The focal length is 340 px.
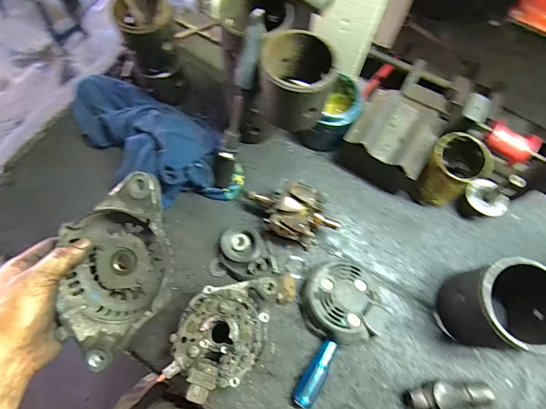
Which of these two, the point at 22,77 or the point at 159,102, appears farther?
the point at 22,77

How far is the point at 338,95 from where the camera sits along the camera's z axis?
569mm

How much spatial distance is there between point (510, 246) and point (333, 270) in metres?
0.33

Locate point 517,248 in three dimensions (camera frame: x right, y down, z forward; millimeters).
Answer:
(420, 76, 575)

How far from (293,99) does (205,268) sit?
0.29m

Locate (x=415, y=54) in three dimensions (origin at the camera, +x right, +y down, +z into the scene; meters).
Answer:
(0.444, -0.466, 1.041)

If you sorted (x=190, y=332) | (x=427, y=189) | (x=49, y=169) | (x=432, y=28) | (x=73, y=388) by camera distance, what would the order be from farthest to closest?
(x=432, y=28) > (x=73, y=388) > (x=49, y=169) > (x=427, y=189) > (x=190, y=332)

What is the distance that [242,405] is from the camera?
0.46 m

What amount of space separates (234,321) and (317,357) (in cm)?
14.3

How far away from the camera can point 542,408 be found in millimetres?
462

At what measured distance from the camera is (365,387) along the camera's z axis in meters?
0.47

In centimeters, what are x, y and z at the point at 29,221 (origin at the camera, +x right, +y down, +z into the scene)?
(-42.3, 3.0, 58.2)

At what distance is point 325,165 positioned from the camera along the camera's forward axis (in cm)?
59.1

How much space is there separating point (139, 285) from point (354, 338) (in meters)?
0.29

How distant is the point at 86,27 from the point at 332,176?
7.050 ft

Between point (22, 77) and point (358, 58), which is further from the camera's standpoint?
point (22, 77)

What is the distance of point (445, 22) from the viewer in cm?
185.3

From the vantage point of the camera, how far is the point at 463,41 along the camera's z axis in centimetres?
184.6

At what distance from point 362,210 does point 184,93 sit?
392 millimetres

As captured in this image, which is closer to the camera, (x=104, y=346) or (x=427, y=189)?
(x=104, y=346)

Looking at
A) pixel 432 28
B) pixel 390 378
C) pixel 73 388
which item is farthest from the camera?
pixel 432 28

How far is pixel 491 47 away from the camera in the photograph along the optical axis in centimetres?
178.7

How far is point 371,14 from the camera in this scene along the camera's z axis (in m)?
0.64
